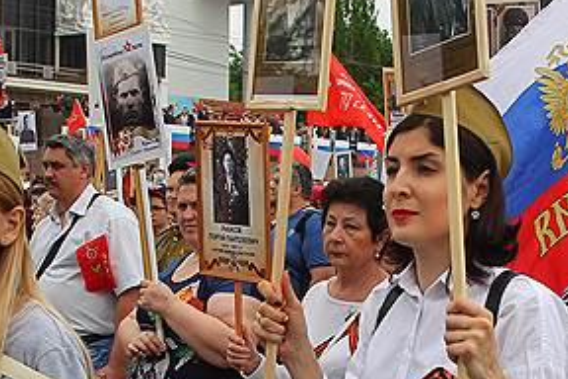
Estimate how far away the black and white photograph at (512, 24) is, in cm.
960.9
